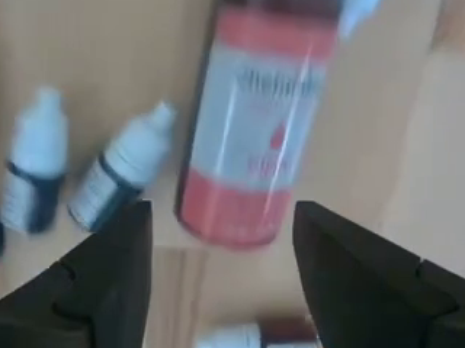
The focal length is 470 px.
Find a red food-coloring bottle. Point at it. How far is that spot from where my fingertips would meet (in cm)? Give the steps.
Where the fingertips would meet: at (224, 217), depth ≈ 10.9 cm
Red food-coloring bottle: at (275, 21), depth ≈ 11.9 cm
Forward = object depth - fingertip depth = 11.9 - 10.9 = 1.0 cm
Right of the fingertips ≈ 1.4 cm
Down from the fingertips ≈ -4.8 cm
Straight-line distance = √(forward² + right² + down²) = √(1.0² + 1.4² + (-4.8)²) = 5.1 cm
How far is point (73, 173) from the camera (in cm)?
16.6
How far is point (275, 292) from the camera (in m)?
0.190
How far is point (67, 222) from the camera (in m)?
0.174
